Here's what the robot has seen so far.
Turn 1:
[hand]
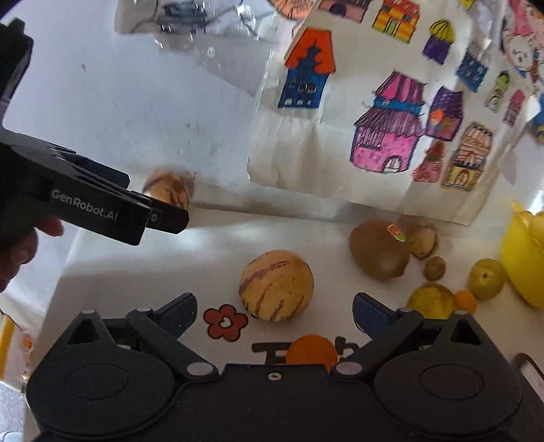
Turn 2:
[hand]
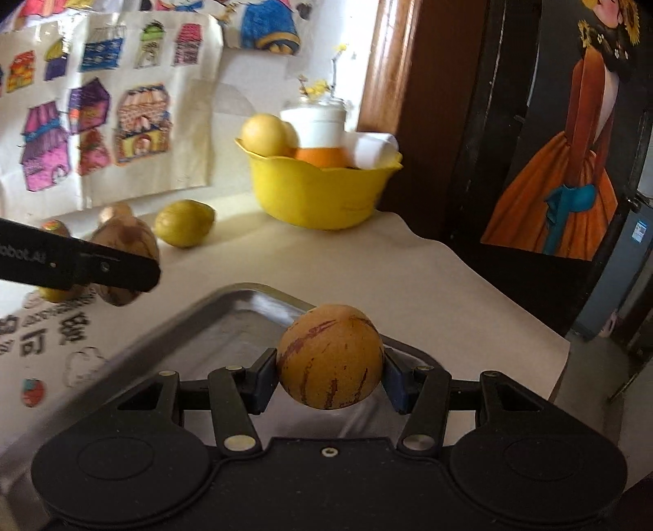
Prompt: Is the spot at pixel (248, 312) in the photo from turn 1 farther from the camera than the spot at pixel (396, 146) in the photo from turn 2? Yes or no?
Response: No.

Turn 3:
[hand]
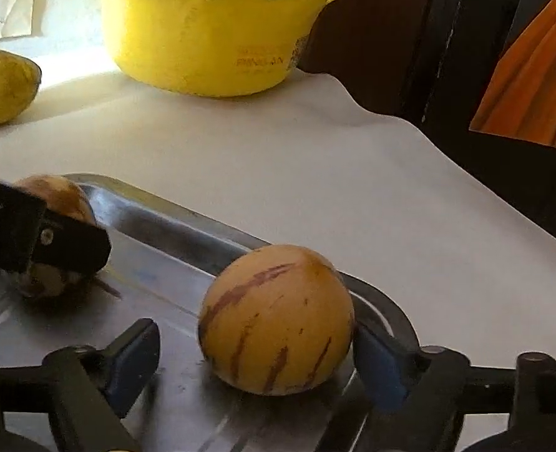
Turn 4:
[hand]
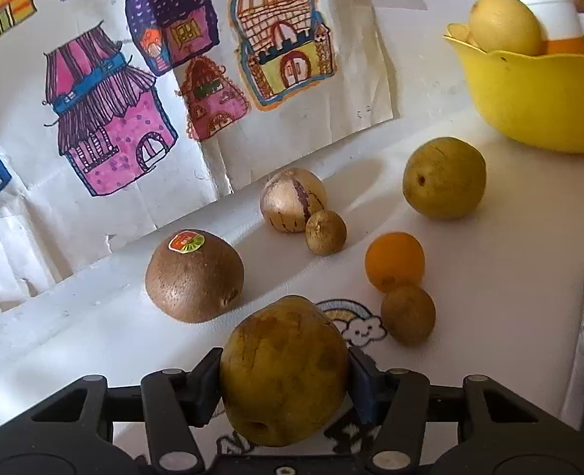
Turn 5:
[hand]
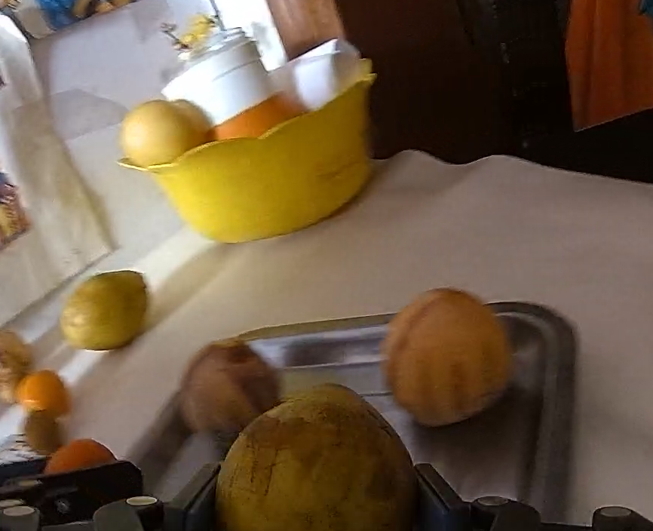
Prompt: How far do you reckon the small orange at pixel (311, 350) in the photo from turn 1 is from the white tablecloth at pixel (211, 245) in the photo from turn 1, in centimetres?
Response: 12.9 centimetres.

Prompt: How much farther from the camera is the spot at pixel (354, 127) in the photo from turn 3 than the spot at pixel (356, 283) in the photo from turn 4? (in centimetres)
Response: 16.0 centimetres.

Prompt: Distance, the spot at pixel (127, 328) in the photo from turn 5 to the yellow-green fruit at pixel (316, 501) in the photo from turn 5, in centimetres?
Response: 29.8 centimetres.

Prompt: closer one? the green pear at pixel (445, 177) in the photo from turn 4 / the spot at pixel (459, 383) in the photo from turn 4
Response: The spot at pixel (459, 383) in the photo from turn 4.

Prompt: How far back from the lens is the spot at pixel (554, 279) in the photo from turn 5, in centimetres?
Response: 29.1 centimetres.

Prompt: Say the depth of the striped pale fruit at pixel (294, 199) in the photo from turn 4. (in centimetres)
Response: 24.3 centimetres.

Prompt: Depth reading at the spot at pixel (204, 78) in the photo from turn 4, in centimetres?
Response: 22.9 centimetres.

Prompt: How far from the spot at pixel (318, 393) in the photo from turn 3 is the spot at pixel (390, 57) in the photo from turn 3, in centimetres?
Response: 48.4 centimetres.

